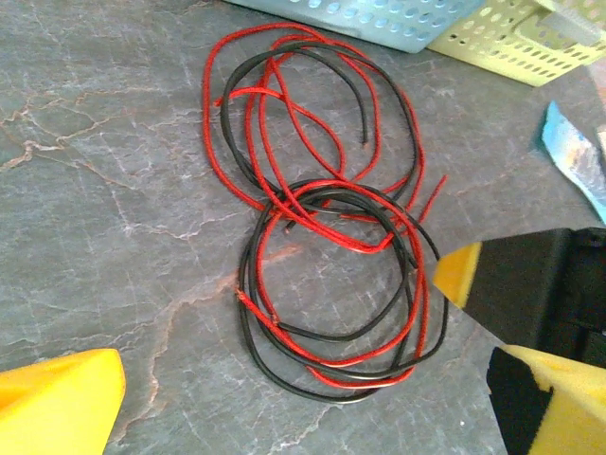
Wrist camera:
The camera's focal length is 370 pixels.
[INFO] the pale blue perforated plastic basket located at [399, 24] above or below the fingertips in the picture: above
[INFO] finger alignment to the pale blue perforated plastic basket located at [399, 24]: 7.1 cm right / 8.9 cm up
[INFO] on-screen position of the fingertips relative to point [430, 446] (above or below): above
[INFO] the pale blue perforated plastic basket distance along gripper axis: 25.0 cm
